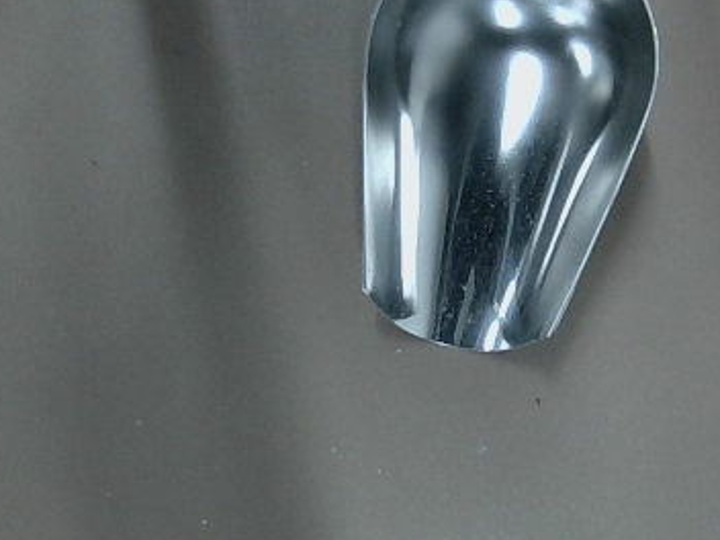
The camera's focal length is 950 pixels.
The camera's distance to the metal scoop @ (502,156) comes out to 32 cm.
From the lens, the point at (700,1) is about 35 cm away.
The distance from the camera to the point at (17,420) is 36 cm.
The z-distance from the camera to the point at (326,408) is 35 cm.
